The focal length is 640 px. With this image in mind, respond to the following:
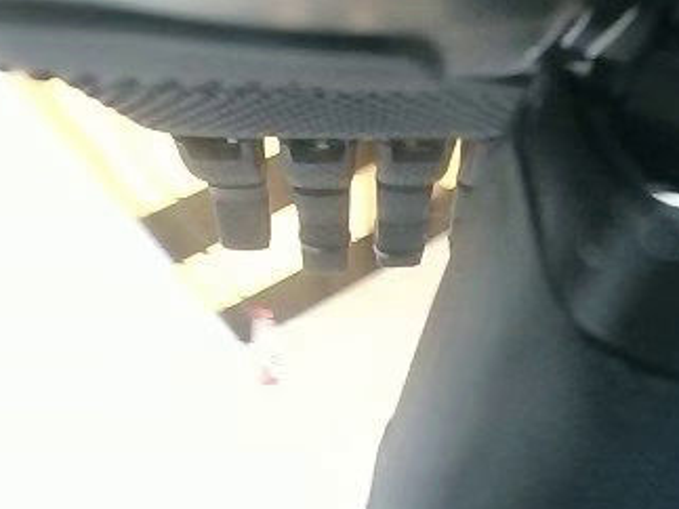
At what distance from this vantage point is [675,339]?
0.048m

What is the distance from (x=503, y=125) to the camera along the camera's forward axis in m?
0.066

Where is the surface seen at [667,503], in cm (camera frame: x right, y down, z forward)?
(3.0, 2.3, 5.4)

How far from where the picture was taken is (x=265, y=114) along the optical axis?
0.070 m

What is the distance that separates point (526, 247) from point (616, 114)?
1.3cm

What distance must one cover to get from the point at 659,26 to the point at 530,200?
1.6cm

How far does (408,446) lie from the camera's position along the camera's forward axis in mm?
71

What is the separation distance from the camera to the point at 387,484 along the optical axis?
76mm

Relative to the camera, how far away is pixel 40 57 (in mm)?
60

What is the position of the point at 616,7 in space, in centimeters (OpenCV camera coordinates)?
(2.2, -1.9, 5.0)

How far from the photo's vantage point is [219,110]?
70 millimetres

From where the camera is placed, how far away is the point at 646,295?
0.155 ft

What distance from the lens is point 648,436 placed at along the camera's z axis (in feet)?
0.170

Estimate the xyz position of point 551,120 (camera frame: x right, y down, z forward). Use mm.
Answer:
(18, -11, 53)

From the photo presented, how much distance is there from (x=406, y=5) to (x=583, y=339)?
30mm
